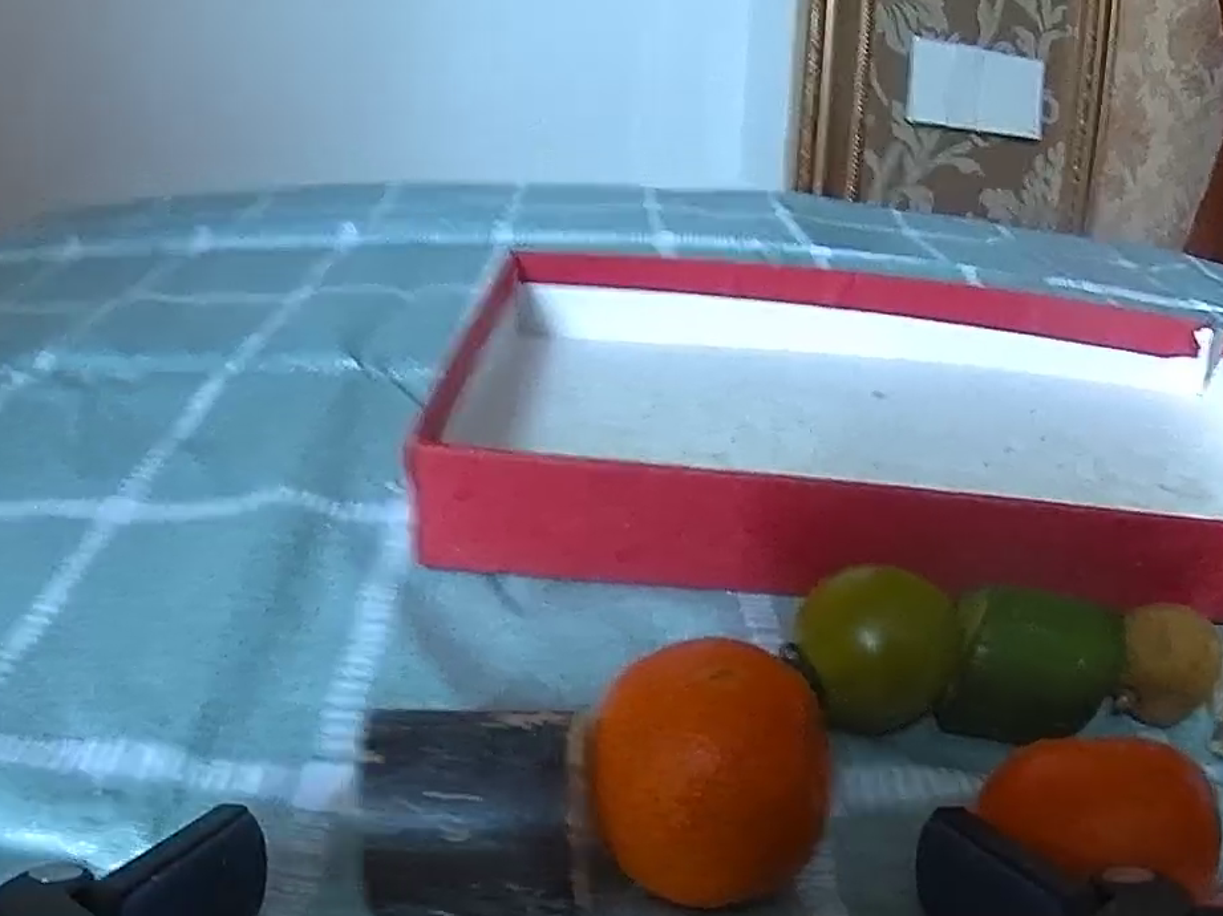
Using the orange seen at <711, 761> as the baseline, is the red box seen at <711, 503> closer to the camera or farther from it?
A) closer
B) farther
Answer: B
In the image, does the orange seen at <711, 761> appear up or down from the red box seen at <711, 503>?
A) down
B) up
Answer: A
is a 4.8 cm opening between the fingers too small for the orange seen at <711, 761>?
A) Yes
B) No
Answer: B
